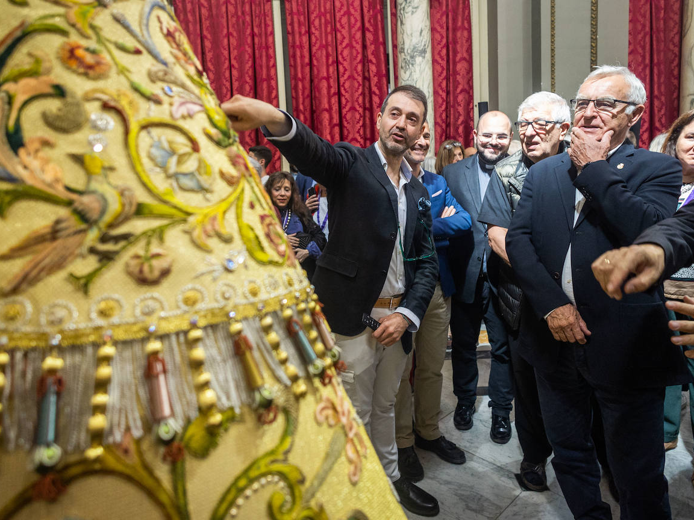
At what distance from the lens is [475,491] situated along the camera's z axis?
2.38m

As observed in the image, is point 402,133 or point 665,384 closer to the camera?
point 665,384

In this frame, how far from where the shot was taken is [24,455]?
0.32 metres

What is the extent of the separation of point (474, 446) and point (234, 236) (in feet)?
8.96

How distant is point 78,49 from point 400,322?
1.75 m

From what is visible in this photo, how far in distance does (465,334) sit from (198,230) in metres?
2.75

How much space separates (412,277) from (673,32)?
17.0 feet

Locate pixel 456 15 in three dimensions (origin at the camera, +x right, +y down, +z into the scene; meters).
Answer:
(1.14, -2.56, 5.12)

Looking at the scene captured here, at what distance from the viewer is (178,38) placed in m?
0.45

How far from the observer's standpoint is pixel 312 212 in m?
3.70

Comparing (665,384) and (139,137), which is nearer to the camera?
(139,137)

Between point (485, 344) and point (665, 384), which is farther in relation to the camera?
point (485, 344)

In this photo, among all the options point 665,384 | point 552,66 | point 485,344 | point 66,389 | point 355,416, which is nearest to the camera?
point 66,389

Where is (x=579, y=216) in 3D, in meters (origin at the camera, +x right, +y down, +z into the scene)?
(0.83, -0.15, 1.76)

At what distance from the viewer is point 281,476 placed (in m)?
0.39

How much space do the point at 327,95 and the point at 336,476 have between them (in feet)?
15.8

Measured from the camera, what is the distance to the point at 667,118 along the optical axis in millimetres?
5566

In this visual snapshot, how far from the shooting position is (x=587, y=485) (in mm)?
1848

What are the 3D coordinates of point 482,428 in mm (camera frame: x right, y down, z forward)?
(822, 1025, 2971)

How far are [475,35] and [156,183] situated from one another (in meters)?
5.76

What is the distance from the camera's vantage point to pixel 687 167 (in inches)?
102

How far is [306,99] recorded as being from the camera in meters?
4.88

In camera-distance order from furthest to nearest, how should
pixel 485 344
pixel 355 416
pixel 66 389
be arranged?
pixel 485 344 → pixel 355 416 → pixel 66 389
